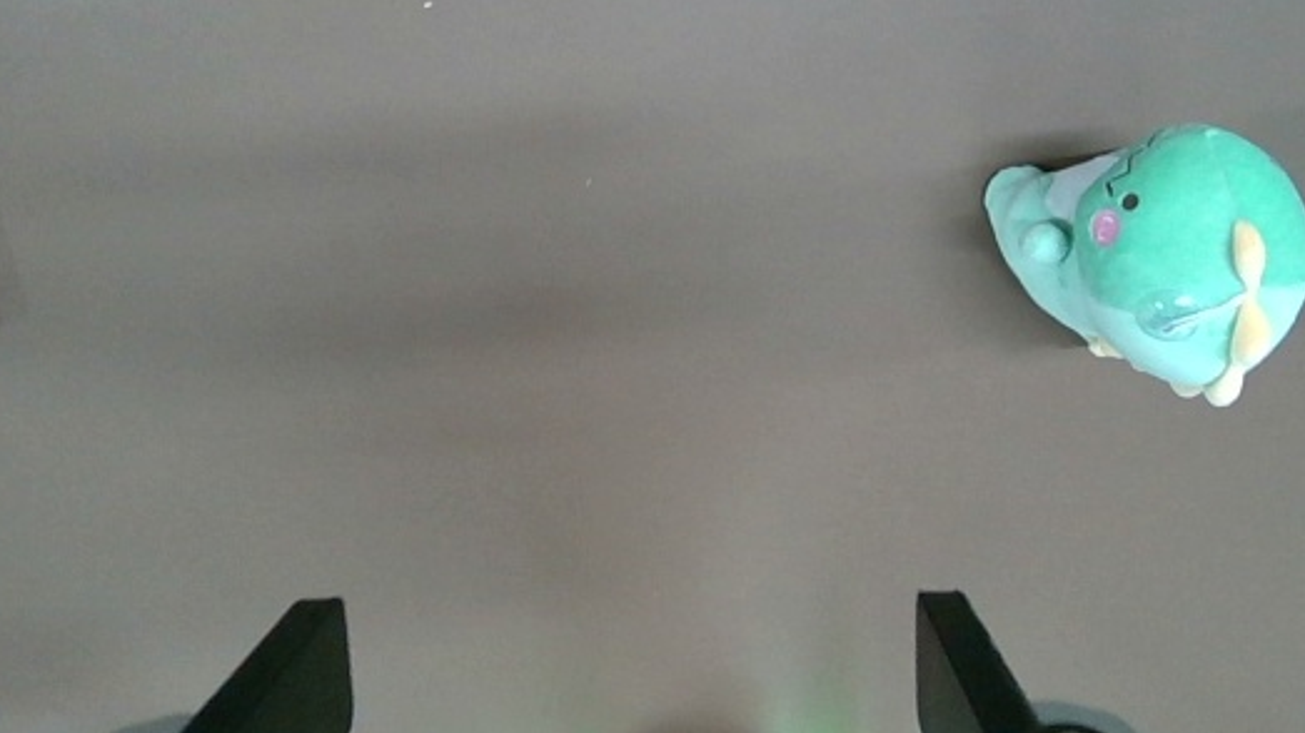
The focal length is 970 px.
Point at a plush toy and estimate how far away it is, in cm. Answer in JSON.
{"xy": [1166, 245], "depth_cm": 42.9}
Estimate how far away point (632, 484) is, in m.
0.644
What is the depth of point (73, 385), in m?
0.612
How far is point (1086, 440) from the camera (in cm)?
64.4
